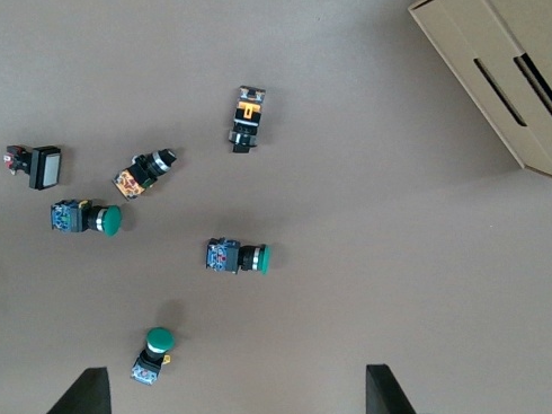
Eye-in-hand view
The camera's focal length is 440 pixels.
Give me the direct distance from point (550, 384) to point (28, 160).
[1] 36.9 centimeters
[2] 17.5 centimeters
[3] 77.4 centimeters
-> 3
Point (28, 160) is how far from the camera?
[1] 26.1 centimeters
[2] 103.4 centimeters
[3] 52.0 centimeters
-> 3
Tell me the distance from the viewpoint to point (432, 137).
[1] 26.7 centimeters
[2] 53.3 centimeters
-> 2
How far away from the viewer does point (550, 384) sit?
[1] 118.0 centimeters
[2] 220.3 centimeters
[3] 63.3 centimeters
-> 3
